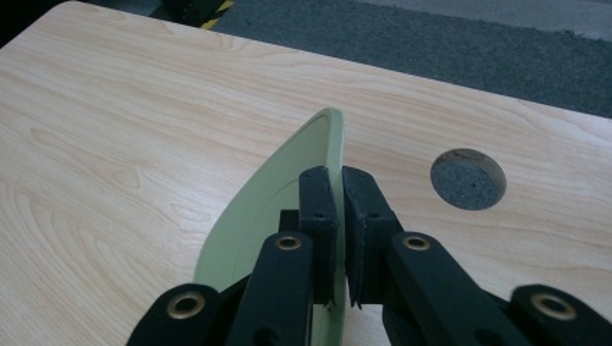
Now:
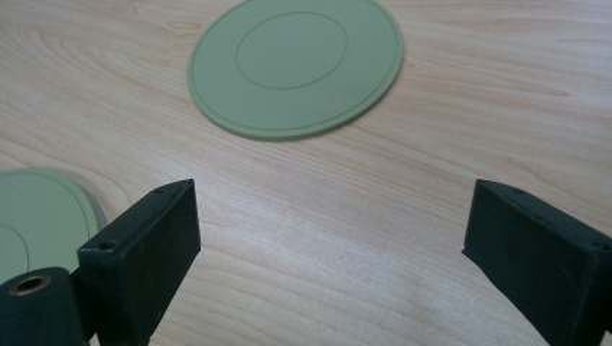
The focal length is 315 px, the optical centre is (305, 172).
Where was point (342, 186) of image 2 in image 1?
out of view
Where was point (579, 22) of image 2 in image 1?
out of view
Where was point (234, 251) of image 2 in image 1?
out of view
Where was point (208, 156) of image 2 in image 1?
out of view
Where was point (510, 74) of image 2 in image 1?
out of view
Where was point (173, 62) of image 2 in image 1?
[177, 277]
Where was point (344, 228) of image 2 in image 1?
out of view
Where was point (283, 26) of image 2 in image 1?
hidden
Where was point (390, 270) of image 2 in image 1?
out of view
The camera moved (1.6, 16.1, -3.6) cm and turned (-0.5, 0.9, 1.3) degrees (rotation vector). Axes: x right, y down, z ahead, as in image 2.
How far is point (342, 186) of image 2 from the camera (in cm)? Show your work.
Same point in image 1: out of view, so can't triangulate
Estimated depth: about 17.8 cm
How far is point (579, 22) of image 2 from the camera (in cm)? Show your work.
Same point in image 1: out of view, so can't triangulate
Estimated depth: about 21.3 cm
